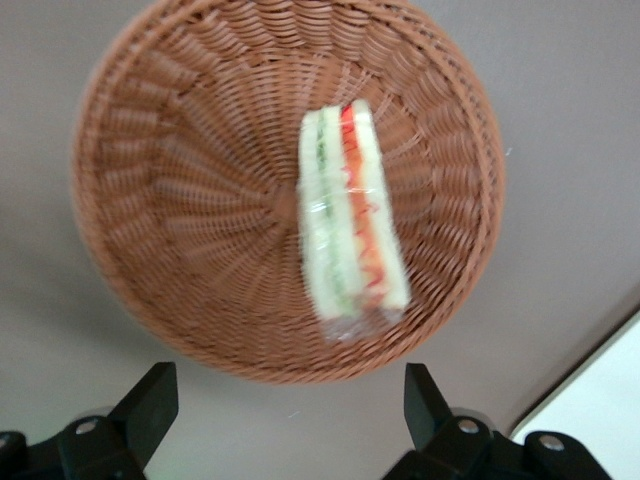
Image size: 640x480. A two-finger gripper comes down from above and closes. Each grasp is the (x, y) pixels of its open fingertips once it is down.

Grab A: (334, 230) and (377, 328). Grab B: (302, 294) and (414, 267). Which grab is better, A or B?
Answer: B

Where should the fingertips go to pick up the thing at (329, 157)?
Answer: [[288, 255], [419, 253]]

